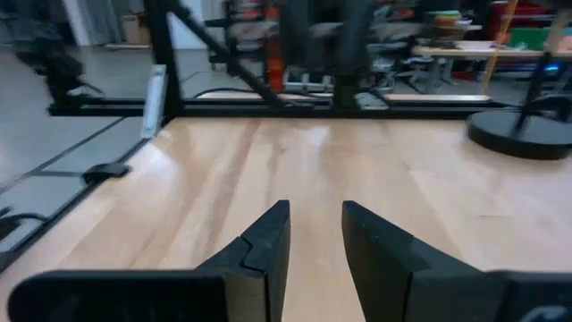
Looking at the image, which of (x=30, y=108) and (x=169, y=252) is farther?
(x=30, y=108)

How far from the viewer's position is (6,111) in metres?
3.00

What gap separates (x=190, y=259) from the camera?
0.883 ft

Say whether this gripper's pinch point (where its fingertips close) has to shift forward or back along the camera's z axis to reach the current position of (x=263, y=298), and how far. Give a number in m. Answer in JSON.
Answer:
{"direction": "back", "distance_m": 0.054}

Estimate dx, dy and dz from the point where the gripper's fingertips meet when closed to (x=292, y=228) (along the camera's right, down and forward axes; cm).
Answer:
(-0.5, 5.1, 19.8)

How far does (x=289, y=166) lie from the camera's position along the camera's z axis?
421 mm

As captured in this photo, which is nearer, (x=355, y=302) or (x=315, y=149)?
(x=355, y=302)

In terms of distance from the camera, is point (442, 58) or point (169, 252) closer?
point (169, 252)

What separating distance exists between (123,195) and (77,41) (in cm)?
645.0

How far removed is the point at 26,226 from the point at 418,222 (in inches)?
16.34

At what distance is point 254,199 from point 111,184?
198 mm

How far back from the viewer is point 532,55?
185.0 centimetres

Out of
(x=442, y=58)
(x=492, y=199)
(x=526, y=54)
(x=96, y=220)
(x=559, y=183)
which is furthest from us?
(x=442, y=58)

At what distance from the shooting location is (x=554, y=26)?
0.41 m

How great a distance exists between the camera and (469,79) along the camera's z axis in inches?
161.38

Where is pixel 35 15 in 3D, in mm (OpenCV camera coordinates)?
(-464, -270, 529)

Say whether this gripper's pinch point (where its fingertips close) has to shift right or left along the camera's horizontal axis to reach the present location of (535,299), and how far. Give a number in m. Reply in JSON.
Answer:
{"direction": "right", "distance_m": 0.020}

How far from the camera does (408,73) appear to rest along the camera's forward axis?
3468mm

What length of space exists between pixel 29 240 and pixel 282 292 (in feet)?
1.10

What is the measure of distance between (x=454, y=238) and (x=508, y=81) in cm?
462.4

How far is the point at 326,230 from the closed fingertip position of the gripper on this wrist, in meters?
0.20

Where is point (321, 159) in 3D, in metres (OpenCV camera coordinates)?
(0.051, -0.005, 0.439)

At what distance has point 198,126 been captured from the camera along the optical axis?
56.5 cm

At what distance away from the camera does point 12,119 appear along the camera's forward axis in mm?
2829

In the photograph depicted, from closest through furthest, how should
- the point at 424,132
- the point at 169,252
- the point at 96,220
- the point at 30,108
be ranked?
the point at 169,252, the point at 96,220, the point at 424,132, the point at 30,108

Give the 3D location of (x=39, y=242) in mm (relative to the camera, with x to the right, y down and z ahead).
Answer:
(-250, 81, 289)

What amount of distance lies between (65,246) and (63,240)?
0.01m
